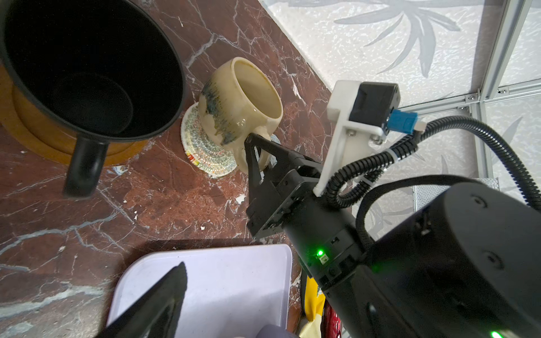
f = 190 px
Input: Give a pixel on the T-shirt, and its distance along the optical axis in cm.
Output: I can't see the T-shirt here.
